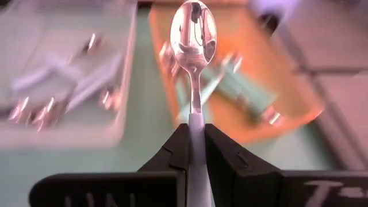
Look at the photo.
The pale-handled spoon at (194, 35) or pixel (204, 198): which one is farther away from the camera?
Answer:
pale-handled spoon at (194, 35)
From where the camera sits, does pixel (214, 74) lie nearer than pixel (201, 132)?
Answer:
Nope.
i need the depth for pixel (314, 107)
(Unit: cm) Digits only.
Answer:
23.1
camera to pixel (35, 92) distance pls
(Unit: cm) Digits only.
Answer:
27.6
In this picture, how far from the camera is pixel (219, 139)? (Unit: cm) Digits only.
Answer:
8.4
How far would I have to move to get from the pale-handled spoon at (194, 35) to pixel (214, 74) in a straight line? (Unit: cm) Digits only.
Answer:
18.2
Checking: how far is pixel (154, 134) from my camera right now? (Unit: cm) Digits only.
Answer:
26.1
